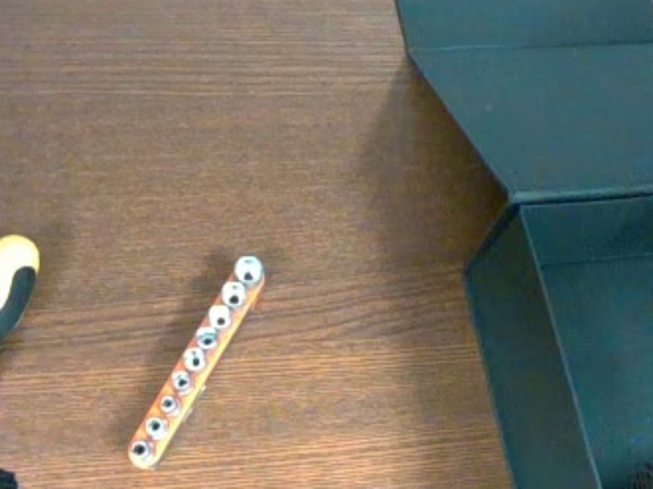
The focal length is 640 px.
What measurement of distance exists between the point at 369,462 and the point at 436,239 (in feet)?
0.452

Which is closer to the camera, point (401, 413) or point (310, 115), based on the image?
point (401, 413)

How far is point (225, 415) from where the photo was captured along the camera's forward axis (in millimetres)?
328

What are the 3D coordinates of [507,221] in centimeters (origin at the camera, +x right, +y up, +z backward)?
(9.0, 1.1, -32.0)

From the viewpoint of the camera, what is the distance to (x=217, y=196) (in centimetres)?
38.5

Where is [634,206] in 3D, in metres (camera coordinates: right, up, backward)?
(0.159, 0.020, -0.331)

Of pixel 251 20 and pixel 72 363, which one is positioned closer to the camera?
pixel 72 363

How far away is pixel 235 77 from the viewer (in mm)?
426

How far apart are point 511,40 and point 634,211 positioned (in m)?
0.183

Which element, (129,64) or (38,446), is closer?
(38,446)

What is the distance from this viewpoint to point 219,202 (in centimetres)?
38.4

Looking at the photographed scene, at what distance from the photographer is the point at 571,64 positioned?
17.34 inches

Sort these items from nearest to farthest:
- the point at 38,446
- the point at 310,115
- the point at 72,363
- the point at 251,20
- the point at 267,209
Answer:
the point at 38,446, the point at 72,363, the point at 267,209, the point at 310,115, the point at 251,20

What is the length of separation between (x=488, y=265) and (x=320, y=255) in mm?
95

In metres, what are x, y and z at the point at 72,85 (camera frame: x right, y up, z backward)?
(-0.161, 0.100, -0.410)

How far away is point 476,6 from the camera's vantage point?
47.6cm

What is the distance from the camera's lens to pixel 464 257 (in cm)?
38.3

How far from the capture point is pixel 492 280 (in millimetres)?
341

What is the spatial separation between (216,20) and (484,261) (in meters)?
0.248

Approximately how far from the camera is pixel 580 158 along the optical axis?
33.7cm

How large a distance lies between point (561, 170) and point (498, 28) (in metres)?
0.184

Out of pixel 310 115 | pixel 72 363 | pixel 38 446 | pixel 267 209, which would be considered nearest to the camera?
pixel 38 446

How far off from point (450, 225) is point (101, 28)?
26.5 cm
